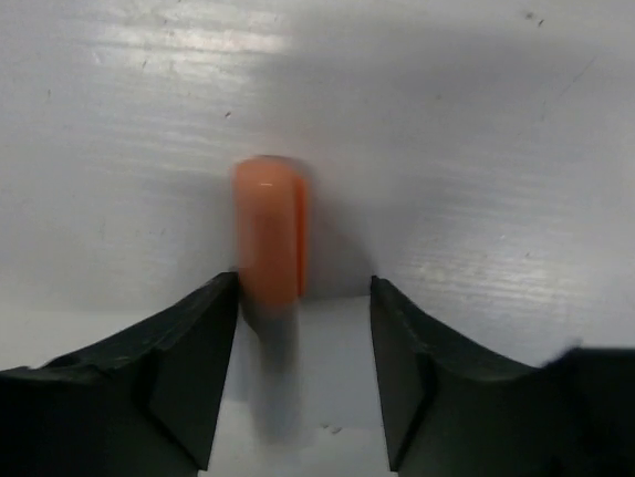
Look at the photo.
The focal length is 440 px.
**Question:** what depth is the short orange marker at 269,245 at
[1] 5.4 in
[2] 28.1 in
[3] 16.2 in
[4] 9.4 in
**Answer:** 1

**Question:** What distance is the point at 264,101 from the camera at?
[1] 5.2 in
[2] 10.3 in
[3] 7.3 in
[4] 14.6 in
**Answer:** 1

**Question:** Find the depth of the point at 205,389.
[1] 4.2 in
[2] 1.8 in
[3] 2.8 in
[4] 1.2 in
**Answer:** 1

